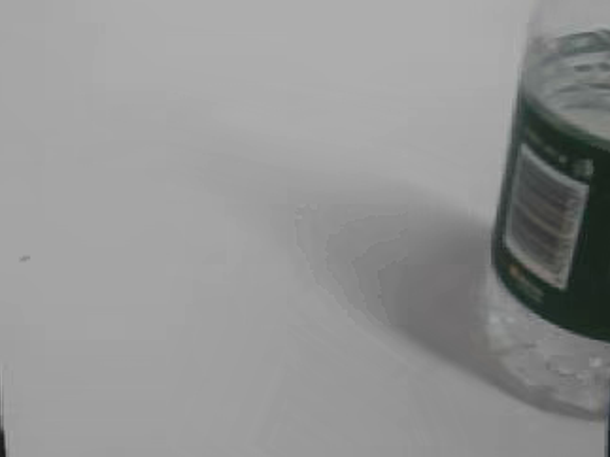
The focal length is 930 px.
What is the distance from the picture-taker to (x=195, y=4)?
16.37 inches

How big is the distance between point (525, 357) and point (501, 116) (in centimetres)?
12.4

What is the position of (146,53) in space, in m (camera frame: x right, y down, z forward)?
(-0.066, -0.072, 0.378)

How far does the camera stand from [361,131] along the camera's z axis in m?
0.331

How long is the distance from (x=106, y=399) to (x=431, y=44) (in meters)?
0.217

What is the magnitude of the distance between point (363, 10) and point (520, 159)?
0.209 metres

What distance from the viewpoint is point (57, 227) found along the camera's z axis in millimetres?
288

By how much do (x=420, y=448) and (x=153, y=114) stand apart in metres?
0.172

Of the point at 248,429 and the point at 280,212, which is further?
the point at 280,212

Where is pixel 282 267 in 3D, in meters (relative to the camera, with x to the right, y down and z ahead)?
(-0.007, 0.011, 0.273)

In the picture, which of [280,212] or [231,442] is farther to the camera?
[280,212]

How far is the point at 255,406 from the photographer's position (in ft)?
0.761

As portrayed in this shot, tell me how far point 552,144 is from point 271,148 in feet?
0.436

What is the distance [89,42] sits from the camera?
38.7 centimetres

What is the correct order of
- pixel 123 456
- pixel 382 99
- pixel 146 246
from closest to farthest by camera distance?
pixel 123 456, pixel 146 246, pixel 382 99

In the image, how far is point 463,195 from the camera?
0.299 meters

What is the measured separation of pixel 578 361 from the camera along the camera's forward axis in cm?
22.9

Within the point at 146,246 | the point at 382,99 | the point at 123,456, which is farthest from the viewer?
the point at 382,99

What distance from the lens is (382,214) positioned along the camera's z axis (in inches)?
11.50

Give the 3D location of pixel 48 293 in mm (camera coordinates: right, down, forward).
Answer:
(-73, 18, 264)

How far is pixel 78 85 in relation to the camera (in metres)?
0.358

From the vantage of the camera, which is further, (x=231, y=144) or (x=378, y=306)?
(x=231, y=144)

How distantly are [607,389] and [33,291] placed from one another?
155mm
